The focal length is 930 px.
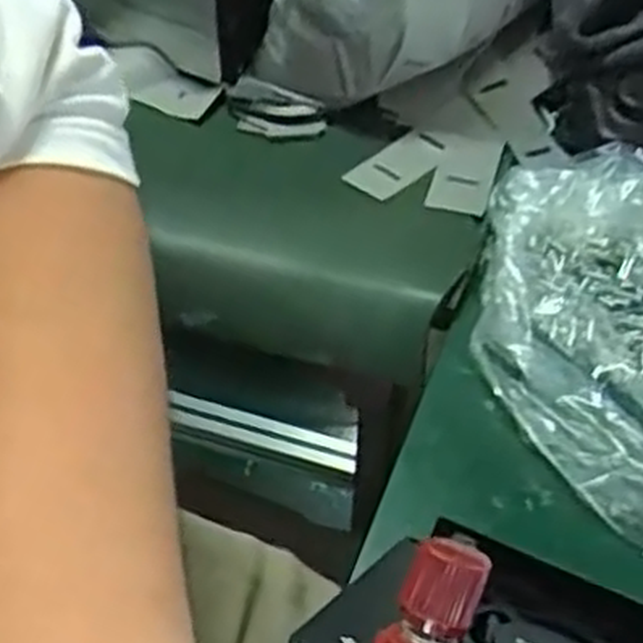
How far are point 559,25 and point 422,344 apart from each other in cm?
17.6

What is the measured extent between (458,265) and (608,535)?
13.0 cm

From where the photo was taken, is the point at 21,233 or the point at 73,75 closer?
the point at 21,233

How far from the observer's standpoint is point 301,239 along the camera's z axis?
41.9cm

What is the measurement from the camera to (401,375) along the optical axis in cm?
38.6

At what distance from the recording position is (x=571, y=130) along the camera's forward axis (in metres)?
0.468

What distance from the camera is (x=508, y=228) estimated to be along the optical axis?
1.335 feet

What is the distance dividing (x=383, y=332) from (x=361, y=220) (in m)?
0.056

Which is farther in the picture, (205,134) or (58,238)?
(205,134)

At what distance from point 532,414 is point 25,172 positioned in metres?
0.197

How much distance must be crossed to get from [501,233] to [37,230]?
0.210 m

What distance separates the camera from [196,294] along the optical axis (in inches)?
16.01

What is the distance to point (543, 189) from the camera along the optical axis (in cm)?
41.6

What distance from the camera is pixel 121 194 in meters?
0.299

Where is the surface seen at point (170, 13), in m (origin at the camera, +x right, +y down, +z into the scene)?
(-0.076, -0.148, 0.474)

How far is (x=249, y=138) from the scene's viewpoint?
1.518 ft

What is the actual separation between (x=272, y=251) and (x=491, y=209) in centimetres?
9.4

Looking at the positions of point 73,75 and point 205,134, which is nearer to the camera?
point 73,75

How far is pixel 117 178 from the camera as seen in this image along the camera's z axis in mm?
299

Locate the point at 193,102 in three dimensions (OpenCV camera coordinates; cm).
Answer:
(-6.5, -10.6, 47.5)

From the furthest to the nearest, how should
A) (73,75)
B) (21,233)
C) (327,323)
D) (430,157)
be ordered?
(430,157)
(327,323)
(73,75)
(21,233)

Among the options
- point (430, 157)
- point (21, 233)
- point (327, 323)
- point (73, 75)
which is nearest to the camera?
point (21, 233)

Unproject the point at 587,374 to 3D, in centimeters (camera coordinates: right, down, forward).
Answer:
(9.4, 2.1, 35.1)
